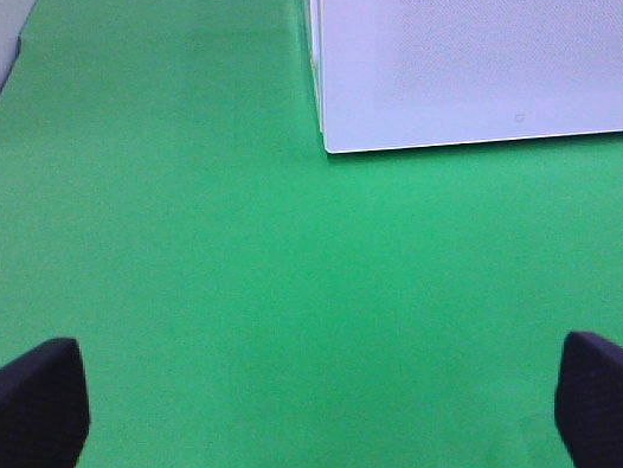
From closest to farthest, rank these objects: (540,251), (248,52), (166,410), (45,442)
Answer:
(45,442) < (166,410) < (540,251) < (248,52)

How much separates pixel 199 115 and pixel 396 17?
0.255 m

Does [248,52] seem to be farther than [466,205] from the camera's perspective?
Yes

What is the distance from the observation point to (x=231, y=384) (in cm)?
40.9

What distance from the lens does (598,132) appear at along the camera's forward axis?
0.547 metres

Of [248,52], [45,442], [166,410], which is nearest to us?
[45,442]

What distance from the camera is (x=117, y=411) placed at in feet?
1.319

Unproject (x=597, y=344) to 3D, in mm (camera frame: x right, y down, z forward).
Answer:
(54, 21, 109)

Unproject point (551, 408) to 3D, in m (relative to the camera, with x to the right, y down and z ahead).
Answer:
(0.156, 0.113, 0.382)

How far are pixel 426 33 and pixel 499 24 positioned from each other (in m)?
0.058

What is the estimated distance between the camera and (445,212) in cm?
50.3

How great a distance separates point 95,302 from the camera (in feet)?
1.525

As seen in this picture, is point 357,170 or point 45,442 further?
point 357,170

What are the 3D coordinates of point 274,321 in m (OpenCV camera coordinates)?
(-0.028, 0.066, 0.441)

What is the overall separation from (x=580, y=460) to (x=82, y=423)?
0.097 meters

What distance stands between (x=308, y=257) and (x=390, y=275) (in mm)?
69

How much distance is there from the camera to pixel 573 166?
0.529 m

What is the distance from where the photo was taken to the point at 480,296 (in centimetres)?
44.3

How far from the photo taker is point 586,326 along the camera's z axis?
1.375 ft

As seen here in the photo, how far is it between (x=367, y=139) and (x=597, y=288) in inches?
8.98

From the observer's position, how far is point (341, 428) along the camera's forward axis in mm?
382

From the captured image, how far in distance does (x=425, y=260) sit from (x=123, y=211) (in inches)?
10.69
